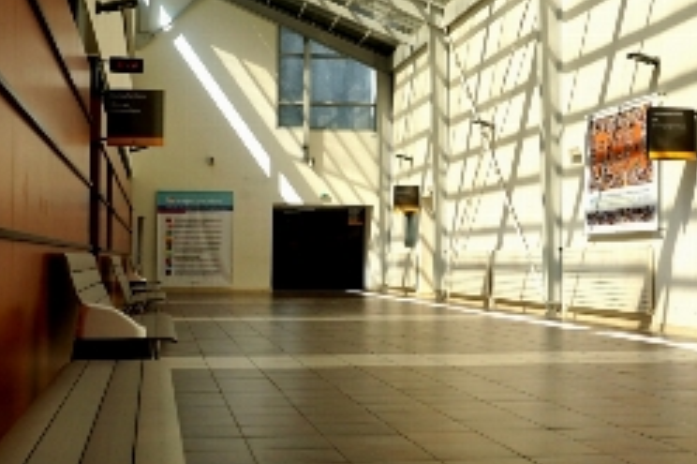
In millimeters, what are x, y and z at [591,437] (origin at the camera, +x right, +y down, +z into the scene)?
(1100, 927, 5178)

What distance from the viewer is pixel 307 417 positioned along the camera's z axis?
5.78 m

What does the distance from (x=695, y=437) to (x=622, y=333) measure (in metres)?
7.47

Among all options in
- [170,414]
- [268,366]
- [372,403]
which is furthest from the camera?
[268,366]

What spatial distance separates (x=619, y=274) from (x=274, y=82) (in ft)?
47.0

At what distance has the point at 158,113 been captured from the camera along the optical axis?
12067mm

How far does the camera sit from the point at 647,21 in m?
12.8

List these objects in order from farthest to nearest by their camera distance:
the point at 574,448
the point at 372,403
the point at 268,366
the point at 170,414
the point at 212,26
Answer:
the point at 212,26 → the point at 268,366 → the point at 372,403 → the point at 574,448 → the point at 170,414

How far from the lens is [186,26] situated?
26.0 meters

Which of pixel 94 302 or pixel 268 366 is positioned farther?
pixel 268 366

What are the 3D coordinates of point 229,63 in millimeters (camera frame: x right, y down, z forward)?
(-2680, -3800, 26085)

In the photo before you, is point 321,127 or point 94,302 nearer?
point 94,302

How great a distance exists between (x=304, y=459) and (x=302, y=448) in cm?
27

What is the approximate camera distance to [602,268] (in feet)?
45.3

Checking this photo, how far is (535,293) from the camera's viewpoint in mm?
16301

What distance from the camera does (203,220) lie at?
84.7 feet

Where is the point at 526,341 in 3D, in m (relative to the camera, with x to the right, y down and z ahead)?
(1.74, 1.07, 11.19)

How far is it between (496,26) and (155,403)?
15931 mm

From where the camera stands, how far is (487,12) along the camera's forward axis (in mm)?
19230

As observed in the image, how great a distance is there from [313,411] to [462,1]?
50.9ft

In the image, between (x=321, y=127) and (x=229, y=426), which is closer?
(x=229, y=426)

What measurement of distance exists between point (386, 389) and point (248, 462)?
2606 mm

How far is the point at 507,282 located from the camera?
57.4 feet
